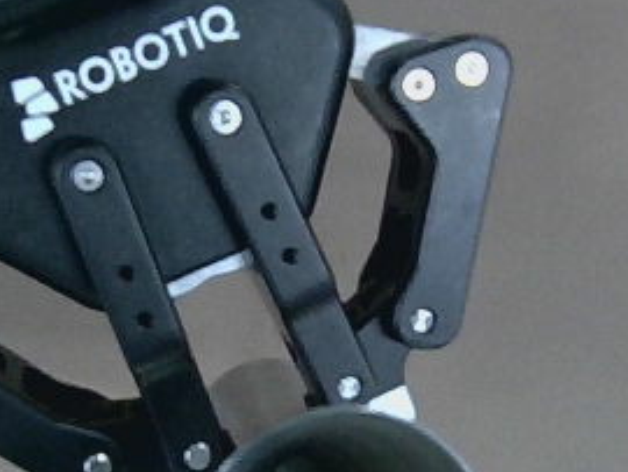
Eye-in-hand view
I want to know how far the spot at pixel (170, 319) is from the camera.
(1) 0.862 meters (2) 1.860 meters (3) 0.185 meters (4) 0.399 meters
3
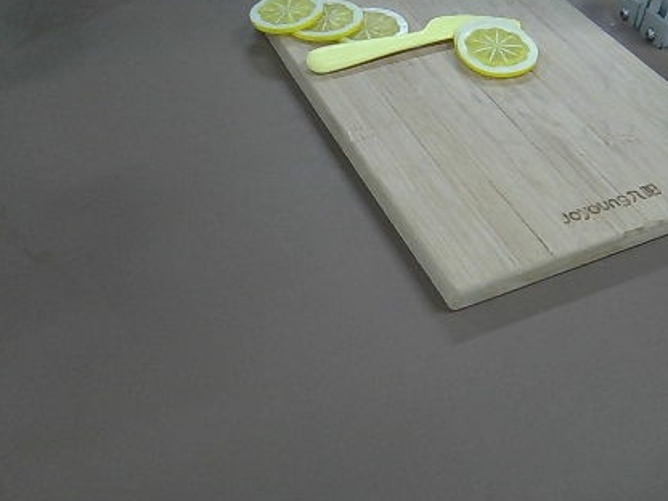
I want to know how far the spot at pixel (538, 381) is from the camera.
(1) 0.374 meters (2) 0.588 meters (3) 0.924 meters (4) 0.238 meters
1
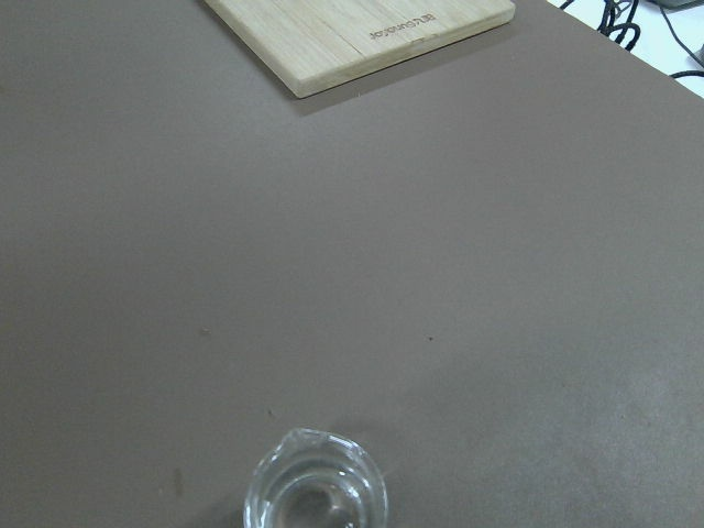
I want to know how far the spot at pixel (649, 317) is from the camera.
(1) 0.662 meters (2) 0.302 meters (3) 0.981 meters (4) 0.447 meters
2
